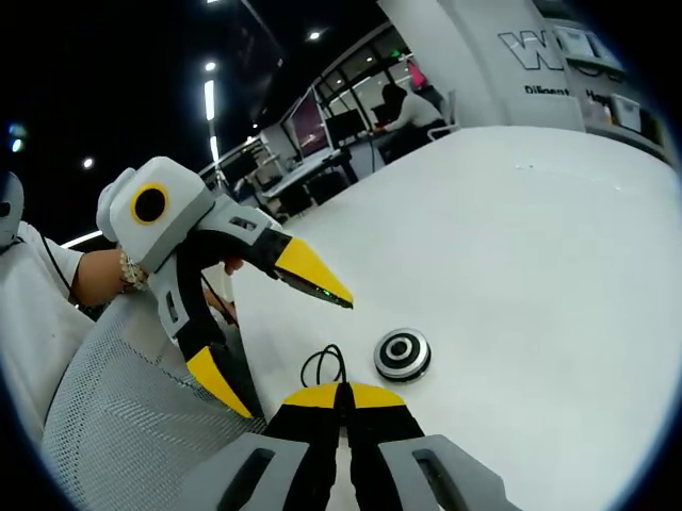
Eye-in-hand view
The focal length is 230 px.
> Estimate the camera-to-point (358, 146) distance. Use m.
About 1.94 metres.
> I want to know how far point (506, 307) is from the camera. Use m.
About 0.15 metres.
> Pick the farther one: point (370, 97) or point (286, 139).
Point (286, 139).
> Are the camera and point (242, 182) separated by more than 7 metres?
No.
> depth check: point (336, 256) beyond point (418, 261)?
Yes.
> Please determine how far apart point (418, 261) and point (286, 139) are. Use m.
About 5.49 metres.
